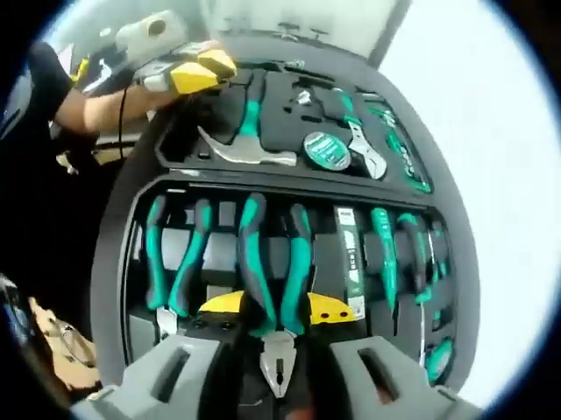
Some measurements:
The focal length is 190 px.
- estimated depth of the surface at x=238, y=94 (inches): 8.4
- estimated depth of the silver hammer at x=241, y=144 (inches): 6.8
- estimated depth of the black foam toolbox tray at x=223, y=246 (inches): 5.2
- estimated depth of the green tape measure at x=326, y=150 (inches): 7.3
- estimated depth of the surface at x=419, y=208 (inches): 7.3
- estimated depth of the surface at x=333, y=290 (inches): 5.2
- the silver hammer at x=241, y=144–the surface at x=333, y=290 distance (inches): 6.1
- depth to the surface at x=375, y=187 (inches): 7.0
